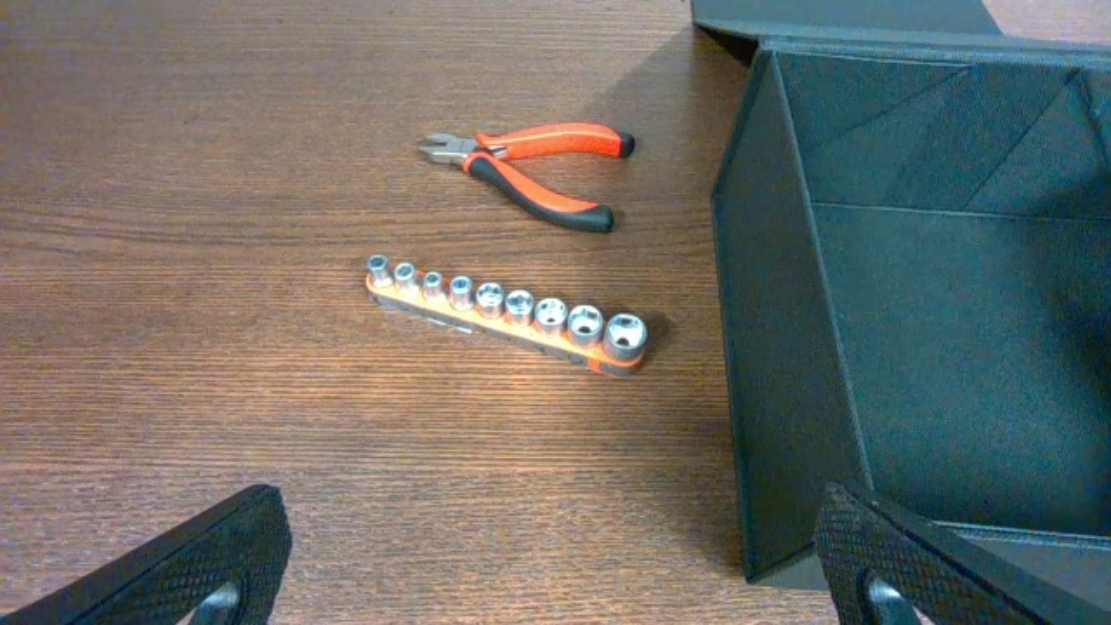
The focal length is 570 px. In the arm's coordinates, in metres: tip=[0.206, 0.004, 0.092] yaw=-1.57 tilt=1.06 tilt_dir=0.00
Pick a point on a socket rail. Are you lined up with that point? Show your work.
Socket rail: at (506, 313)
Where the gripper would land if lowered straight down: (550, 602)
Gap right in the image: about -0.020 m
Gap up in the image: about 0.105 m
Image right, in the arm's axes = (cos(yaw), sin(yaw)) = (cos(-1.57), sin(-1.57)) = (0.001, -1.000)
Image up, in the arm's axes = (-sin(yaw), cos(yaw)) = (1.000, 0.001)
Move = gap right * image right + gap up * image up = -0.020 * (0.001, -1.000) + 0.105 * (1.000, 0.001) = (0.105, 0.020) m
Target = tip + move = (0.206, 0.004) + (0.105, 0.020) = (0.311, 0.024) m
Distance to move = sqrt(0.105^2 + 0.020^2) = 0.107 m
Lined up (within 0.02 m)? 0.107 >= 0.02, so no
